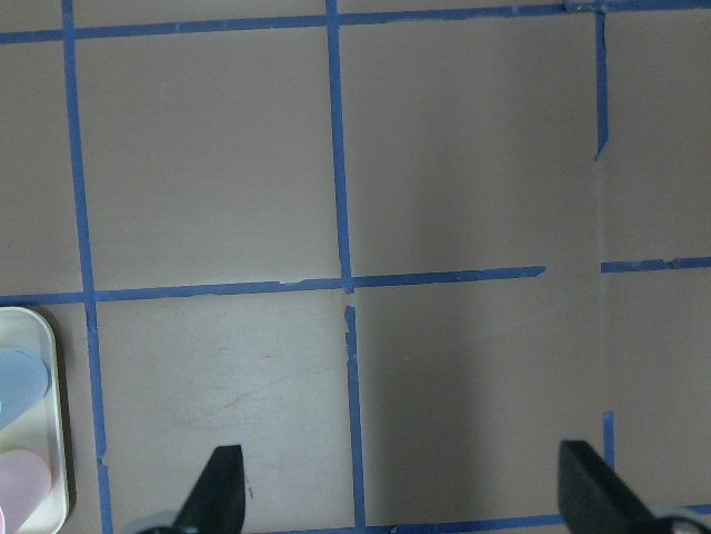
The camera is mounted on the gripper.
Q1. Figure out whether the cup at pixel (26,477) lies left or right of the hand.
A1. Left

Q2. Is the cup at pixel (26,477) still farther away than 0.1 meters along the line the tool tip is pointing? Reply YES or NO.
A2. YES

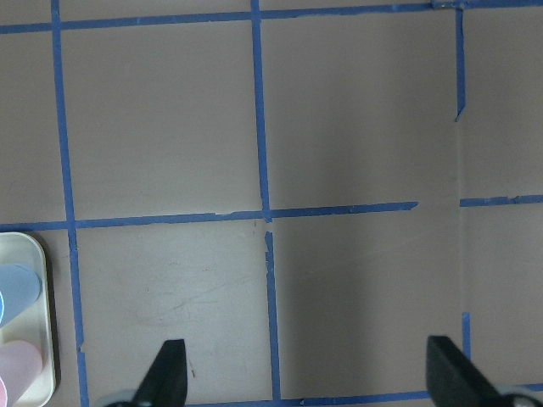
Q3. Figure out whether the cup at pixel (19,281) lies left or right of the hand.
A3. Left

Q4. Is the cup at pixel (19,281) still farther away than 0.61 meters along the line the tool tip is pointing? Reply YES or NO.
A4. NO

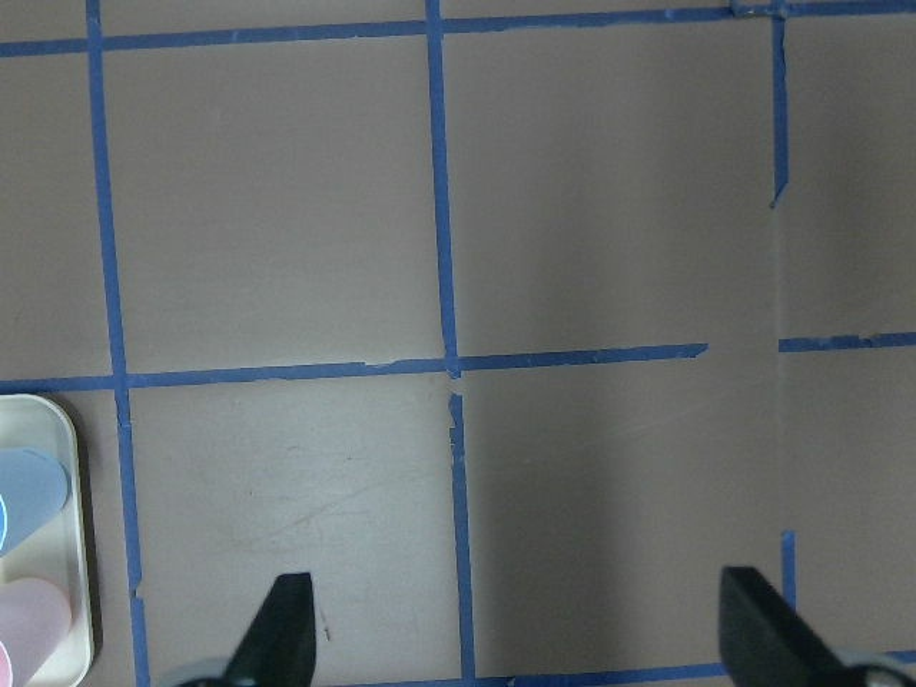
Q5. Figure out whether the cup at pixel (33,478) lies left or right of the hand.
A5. Left

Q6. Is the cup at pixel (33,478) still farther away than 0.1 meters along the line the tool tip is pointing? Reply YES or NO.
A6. YES

